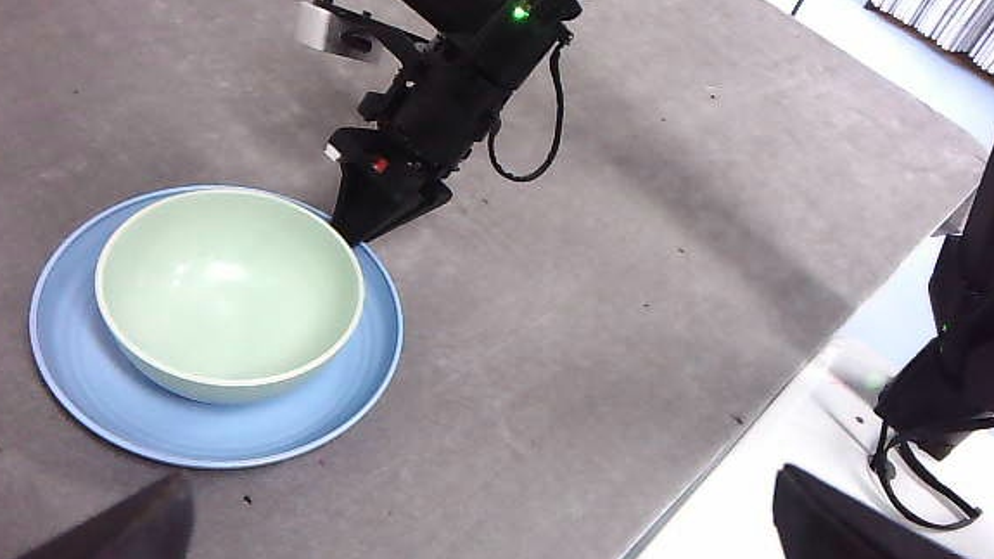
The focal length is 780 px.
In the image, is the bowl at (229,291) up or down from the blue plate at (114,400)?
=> Up.
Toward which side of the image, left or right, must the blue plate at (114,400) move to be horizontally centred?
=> Right.
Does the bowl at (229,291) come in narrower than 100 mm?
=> No.
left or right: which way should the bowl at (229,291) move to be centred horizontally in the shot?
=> Right.
